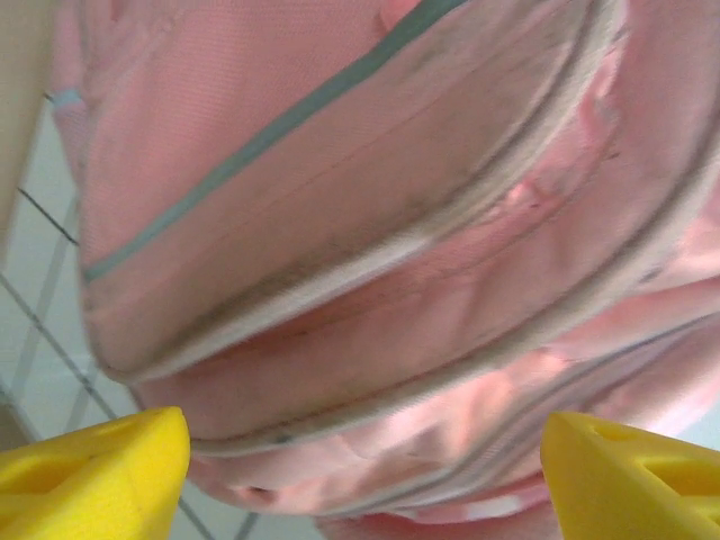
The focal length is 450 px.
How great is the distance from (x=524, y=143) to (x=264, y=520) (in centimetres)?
29.3

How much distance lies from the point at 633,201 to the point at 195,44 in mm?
169

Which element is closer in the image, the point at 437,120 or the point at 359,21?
the point at 437,120

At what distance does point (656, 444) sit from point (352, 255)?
0.226 ft

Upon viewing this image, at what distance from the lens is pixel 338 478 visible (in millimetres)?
163

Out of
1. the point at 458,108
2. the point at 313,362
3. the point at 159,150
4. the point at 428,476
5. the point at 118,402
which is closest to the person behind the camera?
the point at 458,108

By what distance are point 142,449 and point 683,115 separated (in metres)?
0.12

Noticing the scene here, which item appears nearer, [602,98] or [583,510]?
[583,510]

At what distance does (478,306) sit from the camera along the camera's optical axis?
4.08 inches

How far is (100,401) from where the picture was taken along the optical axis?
1.252 feet

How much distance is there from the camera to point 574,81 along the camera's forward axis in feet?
0.28

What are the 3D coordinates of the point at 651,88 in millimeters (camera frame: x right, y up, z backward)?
(63, 40, -95)

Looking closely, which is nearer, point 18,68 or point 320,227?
point 320,227

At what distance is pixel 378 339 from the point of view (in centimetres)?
11.7

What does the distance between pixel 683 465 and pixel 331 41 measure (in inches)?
5.29

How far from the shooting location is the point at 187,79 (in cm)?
17.9

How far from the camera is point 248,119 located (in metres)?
0.15

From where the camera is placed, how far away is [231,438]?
144 millimetres

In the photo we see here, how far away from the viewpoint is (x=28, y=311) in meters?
0.44

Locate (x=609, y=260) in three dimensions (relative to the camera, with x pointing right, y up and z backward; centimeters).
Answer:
(5.2, 0.3, -9.1)

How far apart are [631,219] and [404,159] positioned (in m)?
0.05

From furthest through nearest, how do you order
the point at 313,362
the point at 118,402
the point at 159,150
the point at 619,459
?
1. the point at 118,402
2. the point at 159,150
3. the point at 313,362
4. the point at 619,459

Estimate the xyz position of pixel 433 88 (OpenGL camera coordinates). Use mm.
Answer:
(18, 43, -103)
